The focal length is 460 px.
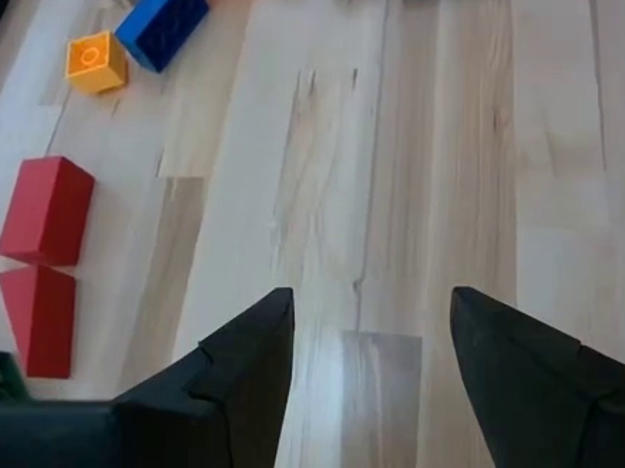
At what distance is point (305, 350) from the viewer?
23.6 cm

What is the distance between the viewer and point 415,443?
20.9 centimetres

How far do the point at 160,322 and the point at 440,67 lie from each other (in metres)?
0.222

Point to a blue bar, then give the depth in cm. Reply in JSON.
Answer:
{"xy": [164, 17], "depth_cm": 31.1}

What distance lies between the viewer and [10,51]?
374mm

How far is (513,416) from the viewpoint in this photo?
3.01 inches

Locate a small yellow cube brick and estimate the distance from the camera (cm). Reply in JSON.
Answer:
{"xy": [97, 60], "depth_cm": 31.7}

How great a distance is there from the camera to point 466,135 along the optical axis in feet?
0.839

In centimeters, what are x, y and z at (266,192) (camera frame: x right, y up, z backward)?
(-2.6, 2.4, -27.3)

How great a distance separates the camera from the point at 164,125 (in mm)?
309

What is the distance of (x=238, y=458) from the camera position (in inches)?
2.57

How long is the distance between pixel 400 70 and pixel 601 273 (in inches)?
6.34

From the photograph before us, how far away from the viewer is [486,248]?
232 mm

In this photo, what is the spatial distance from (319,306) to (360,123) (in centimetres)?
11.2

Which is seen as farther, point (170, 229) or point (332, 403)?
point (170, 229)

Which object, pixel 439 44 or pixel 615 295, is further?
pixel 439 44

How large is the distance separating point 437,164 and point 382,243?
2.18 inches

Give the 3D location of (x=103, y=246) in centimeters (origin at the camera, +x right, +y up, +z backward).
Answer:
(-12.8, -0.8, -28.7)

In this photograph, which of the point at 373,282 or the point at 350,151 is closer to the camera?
the point at 373,282
